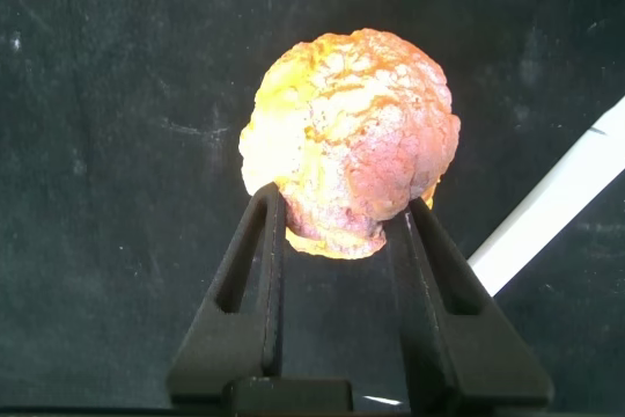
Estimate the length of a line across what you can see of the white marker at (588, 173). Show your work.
Real size ≈ 1.8 cm
Opposite edges: (567, 152), (602, 188)
Apparent size = √((602 - 567)² + (188 - 152)²) = 50 px
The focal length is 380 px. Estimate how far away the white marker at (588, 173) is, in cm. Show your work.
Depth = focal length × real size / apparent size = 380 × 1.8 / 50 = 13.7 cm
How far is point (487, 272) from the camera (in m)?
0.16
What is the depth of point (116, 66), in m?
0.14
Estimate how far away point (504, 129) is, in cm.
14.3
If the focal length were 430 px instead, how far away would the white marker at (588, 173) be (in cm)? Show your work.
Depth = focal length × real size / apparent size = 430 × 1.8 / 50 = 15.5 cm
